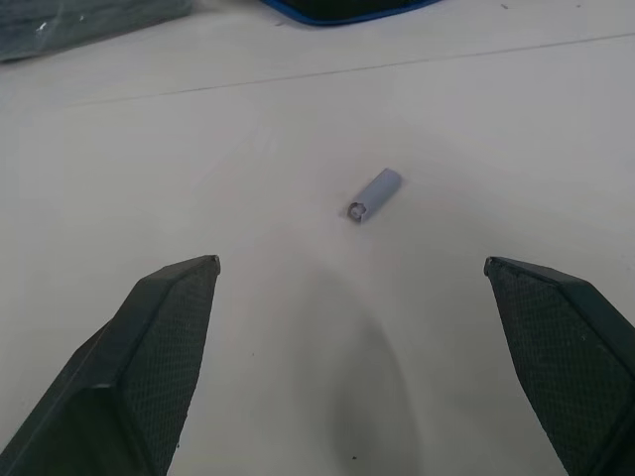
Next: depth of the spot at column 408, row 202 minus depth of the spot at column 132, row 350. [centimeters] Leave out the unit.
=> 13.4
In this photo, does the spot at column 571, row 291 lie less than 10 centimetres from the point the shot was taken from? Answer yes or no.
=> yes
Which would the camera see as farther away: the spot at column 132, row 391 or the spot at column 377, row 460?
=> spot at column 377, row 460
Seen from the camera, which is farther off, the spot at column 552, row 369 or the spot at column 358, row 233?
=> spot at column 358, row 233
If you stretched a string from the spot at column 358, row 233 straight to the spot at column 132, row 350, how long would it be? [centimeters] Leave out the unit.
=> 13.0
